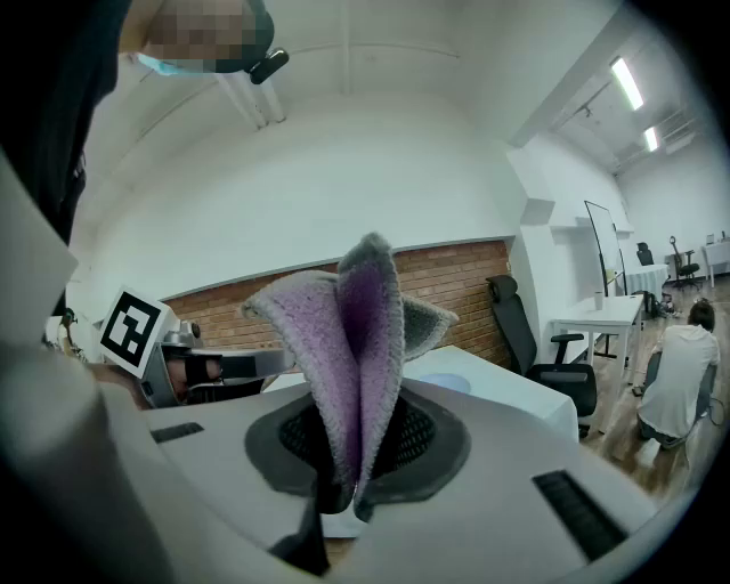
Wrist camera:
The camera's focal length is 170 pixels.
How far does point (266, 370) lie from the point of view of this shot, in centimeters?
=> Looks like 14.5cm.
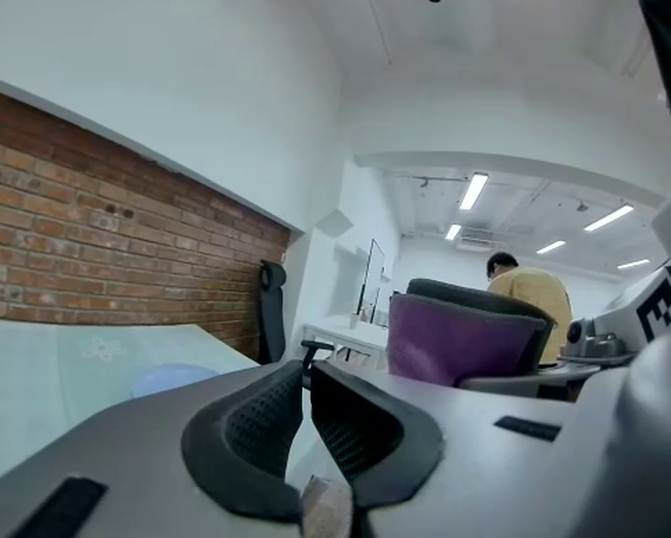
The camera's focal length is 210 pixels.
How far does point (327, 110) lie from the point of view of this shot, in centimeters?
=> Looks like 146.0cm.
